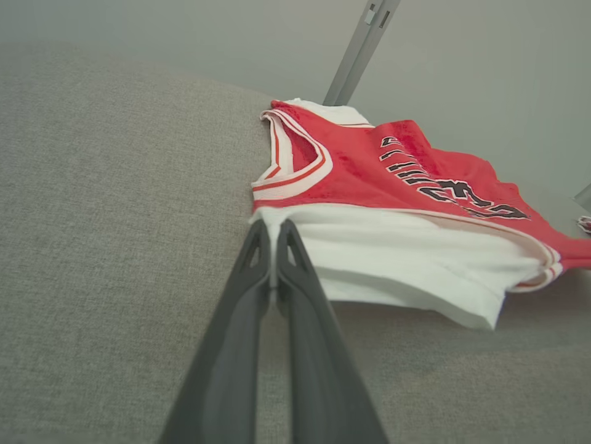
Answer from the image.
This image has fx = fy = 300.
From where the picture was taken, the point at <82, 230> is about 18 centimeters away.
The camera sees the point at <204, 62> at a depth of 68 centimeters.
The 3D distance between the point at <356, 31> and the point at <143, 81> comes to 55 centimeters.
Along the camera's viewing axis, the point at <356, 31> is 68 centimeters out.
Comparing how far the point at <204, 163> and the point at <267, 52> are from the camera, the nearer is the point at <204, 163>.
